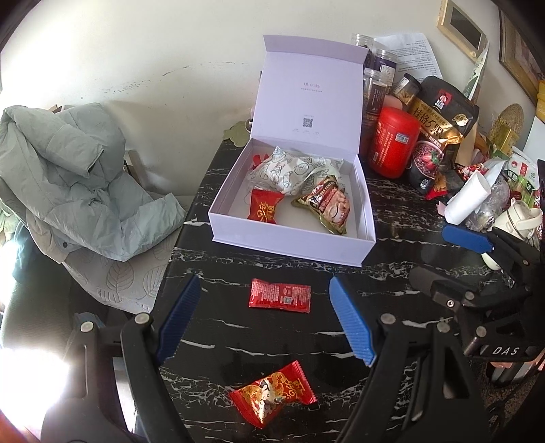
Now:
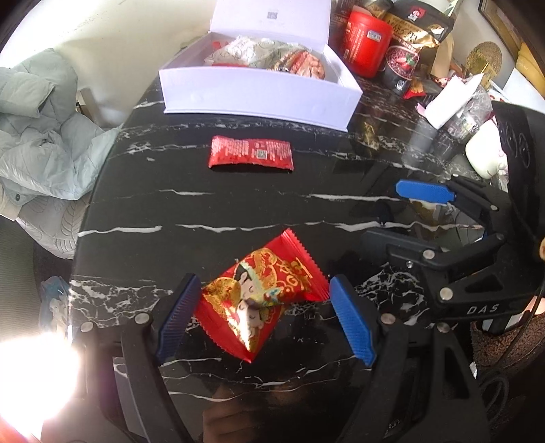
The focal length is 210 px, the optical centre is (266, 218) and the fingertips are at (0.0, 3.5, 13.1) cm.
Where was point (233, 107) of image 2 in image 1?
[270, 248]
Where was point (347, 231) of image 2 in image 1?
[339, 358]
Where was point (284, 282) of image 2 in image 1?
[287, 393]
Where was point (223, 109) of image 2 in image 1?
[262, 248]
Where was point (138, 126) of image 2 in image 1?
[191, 249]
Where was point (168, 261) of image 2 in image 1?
[219, 368]
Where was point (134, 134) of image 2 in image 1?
[188, 258]
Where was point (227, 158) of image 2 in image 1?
[262, 302]
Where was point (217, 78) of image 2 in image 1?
[257, 229]
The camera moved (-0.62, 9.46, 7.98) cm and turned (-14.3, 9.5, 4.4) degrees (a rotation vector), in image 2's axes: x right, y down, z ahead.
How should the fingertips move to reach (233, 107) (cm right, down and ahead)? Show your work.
In image 1: (270, 248)
Lens distortion: too large to triangulate
Depth ≈ 21.1 cm
Right of the camera ≈ -3.6 cm
Down from the camera ≈ -12.4 cm
Offset = (right, down, depth) - fingertips = (-3.6, -12.4, 21.1) - (0.0, 3.5, 13.1) = (-3.6, -15.9, 8.0) cm
Between the fingers? no
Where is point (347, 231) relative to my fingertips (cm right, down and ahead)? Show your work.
In image 1: (339, 358)
Lens distortion: too large to triangulate
Depth ≈ 16.4 cm
Right of the camera ≈ 6.8 cm
Down from the camera ≈ 1.1 cm
Offset = (right, down, depth) - fingertips = (6.8, 1.1, 16.4) - (0.0, 3.5, 13.1) = (6.8, -2.4, 3.3) cm
Between the fingers? no
